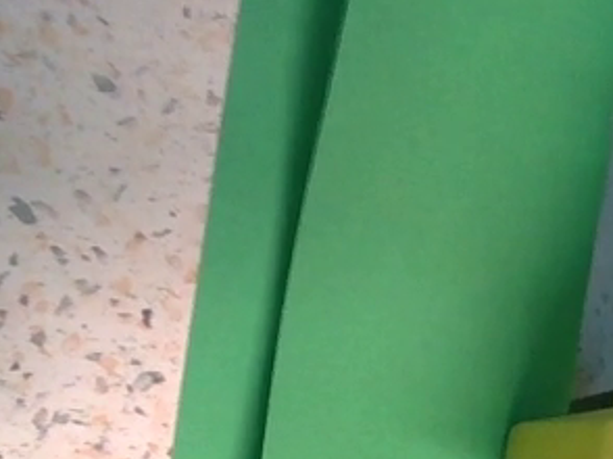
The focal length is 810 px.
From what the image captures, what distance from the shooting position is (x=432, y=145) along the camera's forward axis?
0.18 m

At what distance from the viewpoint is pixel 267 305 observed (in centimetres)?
16.8

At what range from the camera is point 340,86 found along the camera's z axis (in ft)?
0.57

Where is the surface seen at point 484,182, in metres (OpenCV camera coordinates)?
(0.042, -0.011, 0.193)

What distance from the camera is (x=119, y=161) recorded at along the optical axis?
0.15 meters

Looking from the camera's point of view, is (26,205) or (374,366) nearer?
(26,205)

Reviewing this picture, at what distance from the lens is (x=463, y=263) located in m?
0.19

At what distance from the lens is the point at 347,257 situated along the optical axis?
6.90 inches

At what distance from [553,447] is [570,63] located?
94mm

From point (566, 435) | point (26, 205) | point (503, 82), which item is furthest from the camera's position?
point (503, 82)

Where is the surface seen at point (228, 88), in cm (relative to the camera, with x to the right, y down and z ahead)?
(-1.5, -2.7, 16.1)

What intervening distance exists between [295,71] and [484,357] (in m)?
0.08

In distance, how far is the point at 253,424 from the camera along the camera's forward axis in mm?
167

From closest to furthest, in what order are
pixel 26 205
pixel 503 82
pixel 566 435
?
pixel 26 205 < pixel 566 435 < pixel 503 82

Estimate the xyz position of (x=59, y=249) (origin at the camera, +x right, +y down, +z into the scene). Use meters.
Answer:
(-0.043, 0.004, 0.143)

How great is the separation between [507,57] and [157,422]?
11.5 cm

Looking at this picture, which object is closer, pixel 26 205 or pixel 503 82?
pixel 26 205

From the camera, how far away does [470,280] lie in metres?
0.19

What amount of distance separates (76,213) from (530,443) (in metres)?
0.11

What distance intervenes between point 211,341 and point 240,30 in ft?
0.20

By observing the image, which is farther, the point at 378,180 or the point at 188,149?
the point at 378,180

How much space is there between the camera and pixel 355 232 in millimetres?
176

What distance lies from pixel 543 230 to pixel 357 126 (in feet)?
0.20
